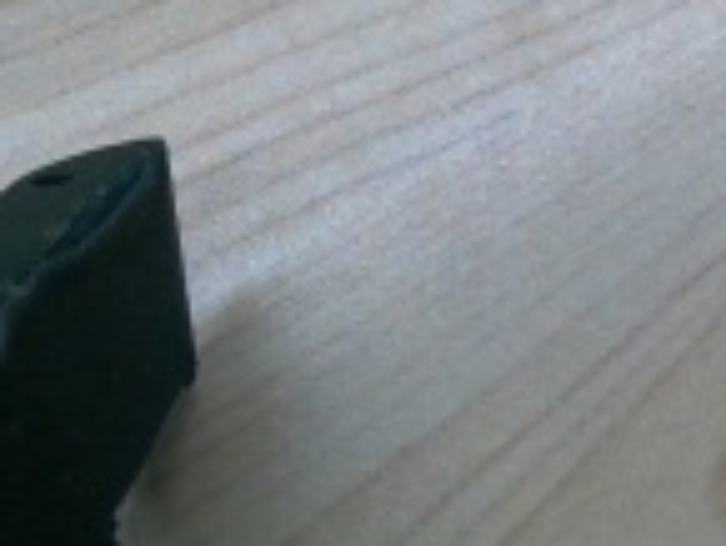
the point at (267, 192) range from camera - 112 mm
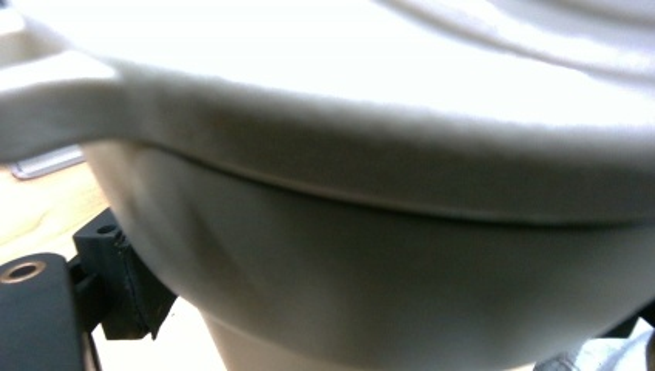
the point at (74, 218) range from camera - 209 mm
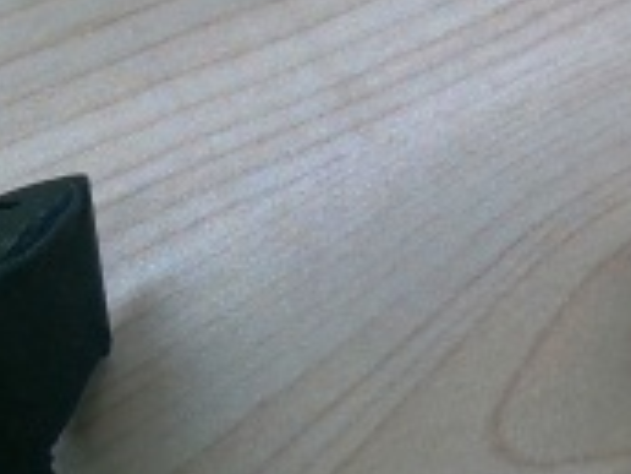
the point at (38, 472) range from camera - 78 mm
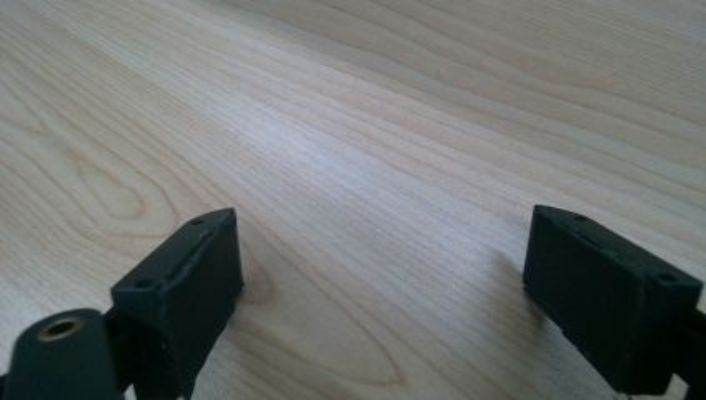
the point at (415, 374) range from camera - 90 mm
